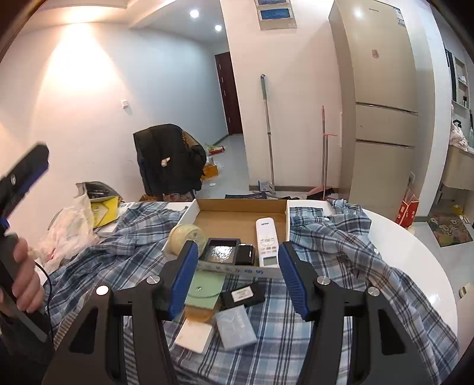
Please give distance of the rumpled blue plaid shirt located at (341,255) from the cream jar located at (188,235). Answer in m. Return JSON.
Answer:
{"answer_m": 0.291}
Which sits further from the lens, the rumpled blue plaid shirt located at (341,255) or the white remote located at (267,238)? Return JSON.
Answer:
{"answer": "white remote"}
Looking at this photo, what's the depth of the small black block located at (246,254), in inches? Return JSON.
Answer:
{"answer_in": 12.5}
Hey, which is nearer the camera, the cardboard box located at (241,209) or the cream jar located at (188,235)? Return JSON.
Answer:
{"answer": "cream jar"}
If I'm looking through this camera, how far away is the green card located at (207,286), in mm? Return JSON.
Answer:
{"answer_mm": 276}
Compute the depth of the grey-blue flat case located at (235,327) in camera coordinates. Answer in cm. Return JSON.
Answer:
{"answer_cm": 21.1}
